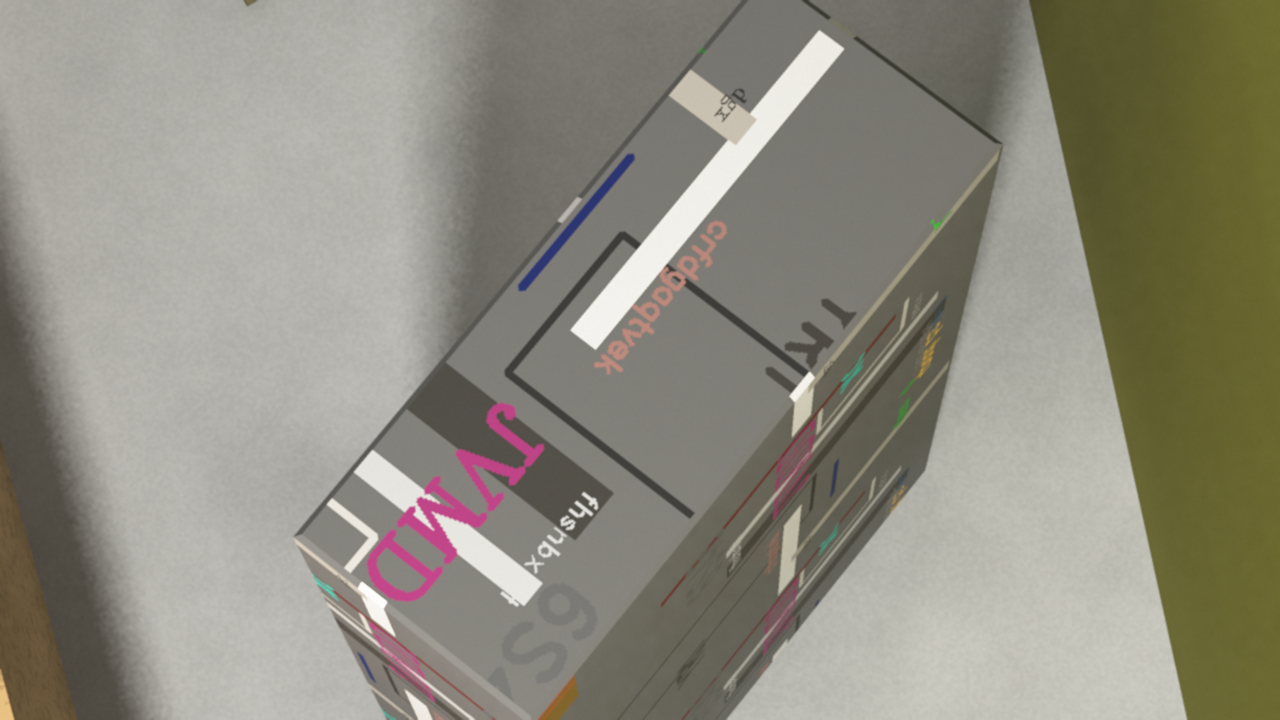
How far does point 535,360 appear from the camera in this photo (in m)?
0.438

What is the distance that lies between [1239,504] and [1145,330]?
5.9 cm

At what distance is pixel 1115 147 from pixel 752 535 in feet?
0.388

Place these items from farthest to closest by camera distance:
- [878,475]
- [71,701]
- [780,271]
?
[71,701] → [878,475] → [780,271]

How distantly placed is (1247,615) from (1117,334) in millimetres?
83

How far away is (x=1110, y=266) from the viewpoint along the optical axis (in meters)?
0.593

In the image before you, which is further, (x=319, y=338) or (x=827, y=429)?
(x=319, y=338)

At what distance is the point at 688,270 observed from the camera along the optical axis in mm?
440

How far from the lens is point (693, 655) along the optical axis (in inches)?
20.07

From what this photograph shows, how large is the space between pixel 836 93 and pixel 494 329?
0.050 m

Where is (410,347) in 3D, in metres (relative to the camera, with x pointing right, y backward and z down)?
(-0.038, -0.616, -0.002)

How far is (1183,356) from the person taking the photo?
54.1cm

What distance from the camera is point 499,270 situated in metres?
0.619

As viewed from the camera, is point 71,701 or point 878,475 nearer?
point 878,475

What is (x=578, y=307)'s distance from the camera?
1.441ft

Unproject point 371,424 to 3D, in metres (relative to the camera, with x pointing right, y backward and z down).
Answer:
(-0.044, -0.613, 0.011)

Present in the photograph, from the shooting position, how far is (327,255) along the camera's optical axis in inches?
24.43

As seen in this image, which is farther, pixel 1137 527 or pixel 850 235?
pixel 1137 527

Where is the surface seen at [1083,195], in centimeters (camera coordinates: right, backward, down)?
(7.3, -60.8, -2.7)

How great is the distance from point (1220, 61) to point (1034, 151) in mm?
147

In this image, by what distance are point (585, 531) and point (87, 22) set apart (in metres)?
0.231

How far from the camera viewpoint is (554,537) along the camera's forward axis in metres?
0.432

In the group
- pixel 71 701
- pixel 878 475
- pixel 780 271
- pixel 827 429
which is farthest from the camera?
pixel 71 701
